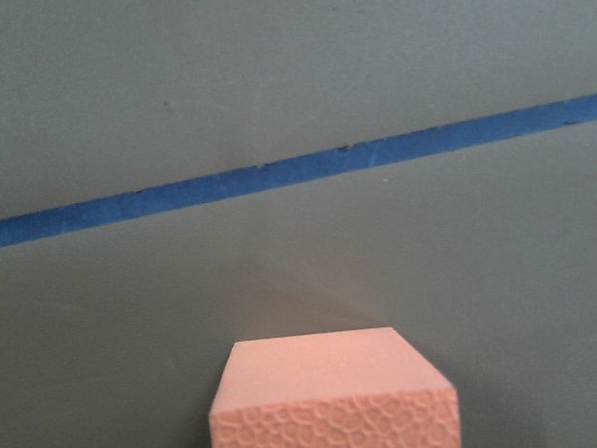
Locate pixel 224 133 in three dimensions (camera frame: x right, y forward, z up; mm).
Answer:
(-27, 162, 33)

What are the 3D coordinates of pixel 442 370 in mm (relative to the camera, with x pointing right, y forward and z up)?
(54, 166, -56)

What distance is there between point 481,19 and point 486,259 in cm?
9.1

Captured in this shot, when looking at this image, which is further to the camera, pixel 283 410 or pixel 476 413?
pixel 476 413

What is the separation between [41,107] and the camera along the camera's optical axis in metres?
0.160

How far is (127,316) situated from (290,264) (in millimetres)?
62

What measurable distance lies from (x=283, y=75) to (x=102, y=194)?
80 mm

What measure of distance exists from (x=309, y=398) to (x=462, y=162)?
107 mm

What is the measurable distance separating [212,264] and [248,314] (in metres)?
0.023

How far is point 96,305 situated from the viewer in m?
0.160

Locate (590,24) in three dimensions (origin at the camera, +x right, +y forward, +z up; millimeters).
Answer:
(112, 168, 77)

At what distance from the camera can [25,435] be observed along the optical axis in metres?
0.160

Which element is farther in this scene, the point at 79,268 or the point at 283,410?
the point at 79,268

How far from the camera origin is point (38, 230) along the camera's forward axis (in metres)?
0.160

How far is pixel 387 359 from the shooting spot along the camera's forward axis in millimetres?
131

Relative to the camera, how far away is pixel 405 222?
165mm

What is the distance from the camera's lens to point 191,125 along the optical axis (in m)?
0.162

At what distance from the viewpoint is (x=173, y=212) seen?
0.530 feet

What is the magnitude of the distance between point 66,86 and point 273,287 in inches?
4.14

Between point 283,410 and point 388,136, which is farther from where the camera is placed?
point 388,136

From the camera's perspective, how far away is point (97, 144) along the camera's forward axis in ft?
0.526
